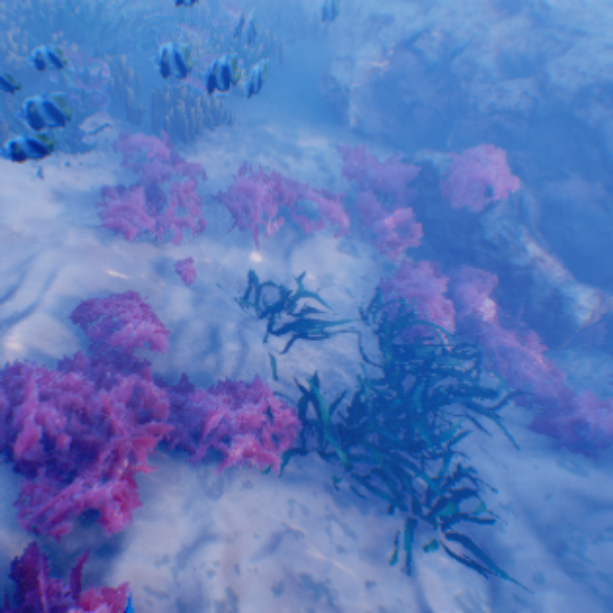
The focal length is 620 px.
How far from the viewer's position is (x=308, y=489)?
291 inches

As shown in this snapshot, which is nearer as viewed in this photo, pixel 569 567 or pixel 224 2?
pixel 569 567

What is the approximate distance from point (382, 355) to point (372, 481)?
7.16ft

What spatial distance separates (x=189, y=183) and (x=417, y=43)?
6.39 m

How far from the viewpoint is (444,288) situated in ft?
34.2

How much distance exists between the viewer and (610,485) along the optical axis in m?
8.82

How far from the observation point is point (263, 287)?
10.0m

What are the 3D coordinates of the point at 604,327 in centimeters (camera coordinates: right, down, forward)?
(507, 40, 1157)

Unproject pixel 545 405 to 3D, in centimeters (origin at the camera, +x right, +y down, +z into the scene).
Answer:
(369, 159, 1035)

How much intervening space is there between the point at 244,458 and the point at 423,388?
3.03 m

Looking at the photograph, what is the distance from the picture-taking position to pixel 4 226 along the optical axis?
29.1 ft

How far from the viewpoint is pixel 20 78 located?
1086cm

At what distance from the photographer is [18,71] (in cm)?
1133

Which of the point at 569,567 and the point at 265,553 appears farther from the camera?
the point at 569,567

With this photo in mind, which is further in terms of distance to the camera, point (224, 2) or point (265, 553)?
point (224, 2)

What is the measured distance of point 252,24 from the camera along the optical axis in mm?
10565

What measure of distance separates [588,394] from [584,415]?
342 mm

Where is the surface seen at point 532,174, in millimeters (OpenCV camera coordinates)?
(4180, -2493, 12569)

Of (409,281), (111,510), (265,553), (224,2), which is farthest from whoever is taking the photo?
(224,2)

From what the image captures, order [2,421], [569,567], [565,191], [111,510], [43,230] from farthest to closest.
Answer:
[565,191] > [43,230] > [569,567] > [2,421] > [111,510]

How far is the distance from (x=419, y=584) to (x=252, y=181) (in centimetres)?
693

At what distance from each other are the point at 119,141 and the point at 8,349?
5.80m

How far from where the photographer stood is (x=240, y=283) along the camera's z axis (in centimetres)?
989
